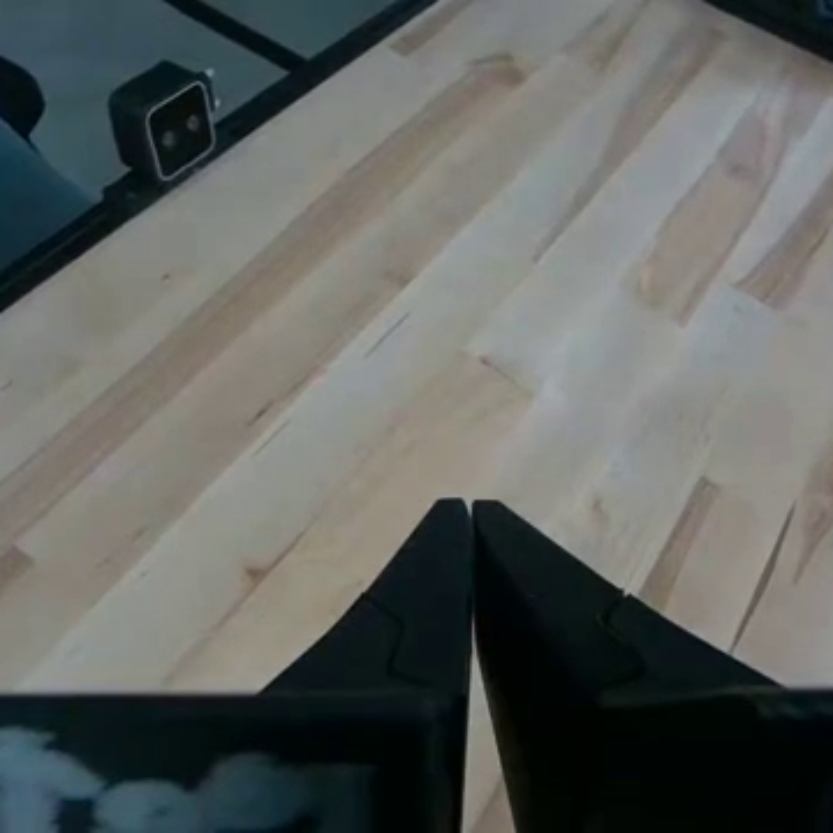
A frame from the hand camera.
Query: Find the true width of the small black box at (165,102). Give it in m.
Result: It's about 0.054 m across.
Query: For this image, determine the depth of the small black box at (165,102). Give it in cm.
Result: Roughly 37.7 cm from the viewpoint.
